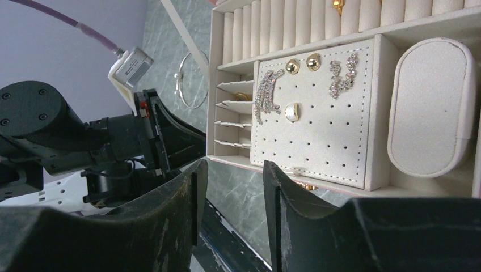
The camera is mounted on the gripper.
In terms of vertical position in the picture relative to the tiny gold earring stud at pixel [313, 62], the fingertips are further down.
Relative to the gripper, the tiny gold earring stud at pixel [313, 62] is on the right.
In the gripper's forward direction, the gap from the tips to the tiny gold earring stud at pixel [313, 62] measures 3.2in.
